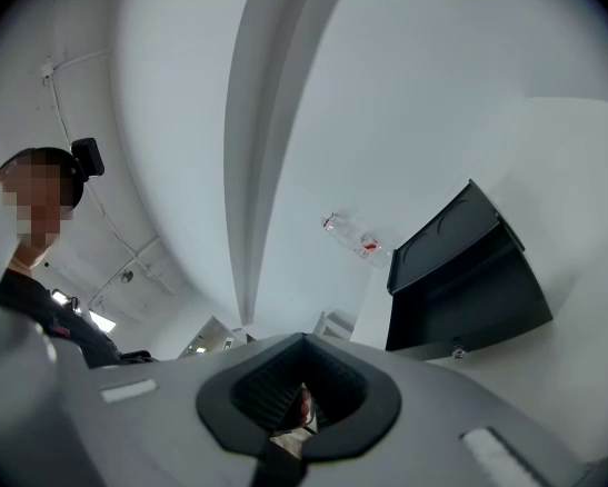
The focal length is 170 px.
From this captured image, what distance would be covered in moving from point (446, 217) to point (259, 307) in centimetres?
188.3

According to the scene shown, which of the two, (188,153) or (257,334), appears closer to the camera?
(188,153)

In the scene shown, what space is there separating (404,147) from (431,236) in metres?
0.289

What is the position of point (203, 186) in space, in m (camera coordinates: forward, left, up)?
(0.678, 0.450, 0.263)

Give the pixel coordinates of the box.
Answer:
[466,278]

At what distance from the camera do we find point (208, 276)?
1.538 meters

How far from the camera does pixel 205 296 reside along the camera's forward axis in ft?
8.284

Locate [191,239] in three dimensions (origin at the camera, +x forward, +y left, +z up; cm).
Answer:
(116.1, 86.8, 3.9)

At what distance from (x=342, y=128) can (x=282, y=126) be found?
0.213m

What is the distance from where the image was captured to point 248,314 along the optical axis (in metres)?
2.206

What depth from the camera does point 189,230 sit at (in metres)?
1.081

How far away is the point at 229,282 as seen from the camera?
129.8cm

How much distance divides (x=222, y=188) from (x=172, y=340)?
3059 millimetres

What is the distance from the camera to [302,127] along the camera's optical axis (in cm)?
50.0

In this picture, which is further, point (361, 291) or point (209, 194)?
point (361, 291)

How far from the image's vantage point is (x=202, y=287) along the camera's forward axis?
6.869 ft

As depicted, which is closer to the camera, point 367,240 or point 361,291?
point 367,240

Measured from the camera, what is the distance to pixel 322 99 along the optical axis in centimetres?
41.9
